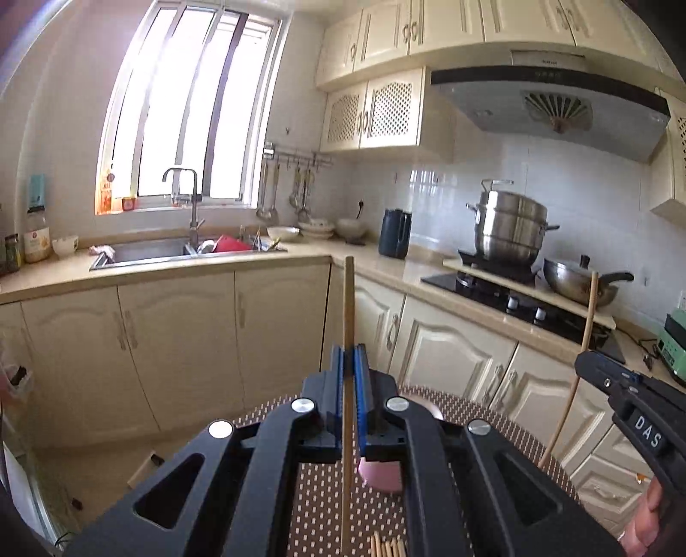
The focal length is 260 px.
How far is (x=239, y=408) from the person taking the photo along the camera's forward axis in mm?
1063

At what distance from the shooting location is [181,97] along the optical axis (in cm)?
97.0

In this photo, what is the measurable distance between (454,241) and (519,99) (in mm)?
831

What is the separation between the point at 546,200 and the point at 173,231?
1.823 meters

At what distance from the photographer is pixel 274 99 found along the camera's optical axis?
1.252 metres

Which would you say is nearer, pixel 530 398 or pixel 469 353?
pixel 530 398

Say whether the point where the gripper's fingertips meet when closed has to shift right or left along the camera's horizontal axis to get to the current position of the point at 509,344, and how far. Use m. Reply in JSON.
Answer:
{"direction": "right", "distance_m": 0.458}

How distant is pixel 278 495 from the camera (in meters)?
0.043

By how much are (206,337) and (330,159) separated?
4.437 ft

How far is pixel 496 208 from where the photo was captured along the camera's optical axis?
778mm

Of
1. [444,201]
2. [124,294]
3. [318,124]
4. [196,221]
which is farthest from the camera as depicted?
[318,124]

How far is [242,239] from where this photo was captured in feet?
4.249

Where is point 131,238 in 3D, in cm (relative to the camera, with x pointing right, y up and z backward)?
(-107.7, 24.2, -99.3)

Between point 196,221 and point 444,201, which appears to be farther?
point 444,201

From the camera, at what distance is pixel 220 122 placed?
3.888 feet

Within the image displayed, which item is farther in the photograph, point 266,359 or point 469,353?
point 266,359

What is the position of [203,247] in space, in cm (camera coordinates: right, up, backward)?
(-59.2, 16.1, -98.6)

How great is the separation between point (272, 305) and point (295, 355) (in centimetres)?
30.6

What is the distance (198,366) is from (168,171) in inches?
32.20

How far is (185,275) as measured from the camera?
0.759 meters

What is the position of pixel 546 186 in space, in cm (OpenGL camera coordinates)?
(92.3, 45.9, -88.1)

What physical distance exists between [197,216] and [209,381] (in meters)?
0.842

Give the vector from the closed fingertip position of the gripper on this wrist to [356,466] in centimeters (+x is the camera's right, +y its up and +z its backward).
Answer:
(1.6, -21.2, -17.0)

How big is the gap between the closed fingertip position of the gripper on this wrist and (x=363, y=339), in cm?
96.9

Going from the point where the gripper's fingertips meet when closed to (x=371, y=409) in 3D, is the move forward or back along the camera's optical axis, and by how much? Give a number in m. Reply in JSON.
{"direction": "back", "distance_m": 0.054}

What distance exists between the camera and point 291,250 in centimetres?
115.3

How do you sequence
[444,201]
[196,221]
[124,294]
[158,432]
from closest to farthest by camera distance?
[124,294]
[158,432]
[196,221]
[444,201]
